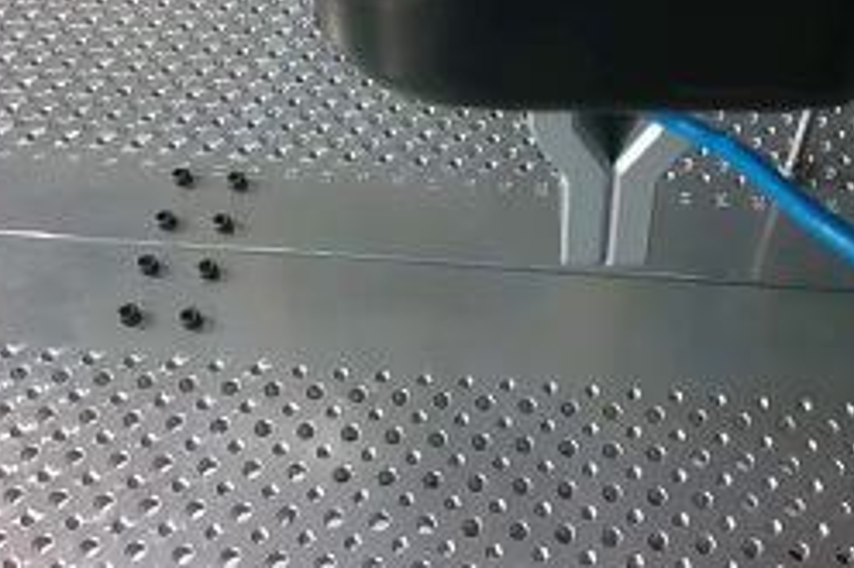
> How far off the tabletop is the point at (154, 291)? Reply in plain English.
It's 0.000 metres up.
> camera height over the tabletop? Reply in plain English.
It's 0.438 metres up.
